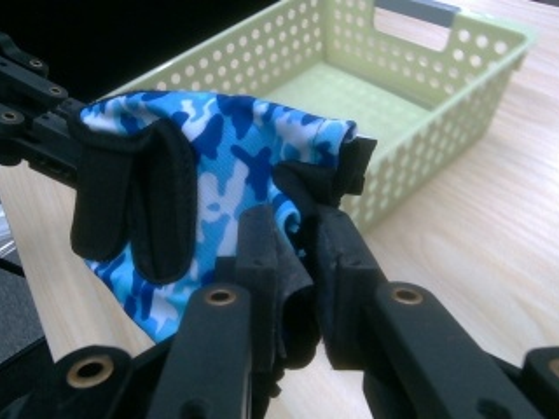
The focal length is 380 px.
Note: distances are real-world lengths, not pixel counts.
**From pixel (367, 198), how far is pixel (528, 302)?**
About 0.114 metres, straight-line.

**What is the depth value of pixel (20, 332)?**
Somewhere near 0.969 metres.

**Which one's further back, pixel (16, 311) or pixel (528, 302)?**
Pixel (16, 311) is deeper.

**Find the distance between pixel (32, 280) and the camera.**
It's 0.299 metres away.

**what depth is pixel (451, 72) at**
0.329 metres, roughly.

**Depth of pixel (367, 198) from the viewer?**
The camera is 0.247 metres from pixel (367, 198).

